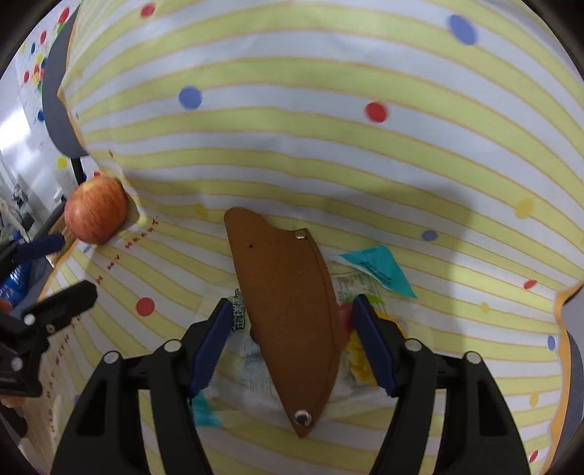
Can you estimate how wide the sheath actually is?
Somewhere near 4.5 centimeters.
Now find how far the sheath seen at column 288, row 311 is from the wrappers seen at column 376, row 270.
Close to 6.4 centimeters.
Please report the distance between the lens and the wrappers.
Somewhere near 13.7 centimeters.
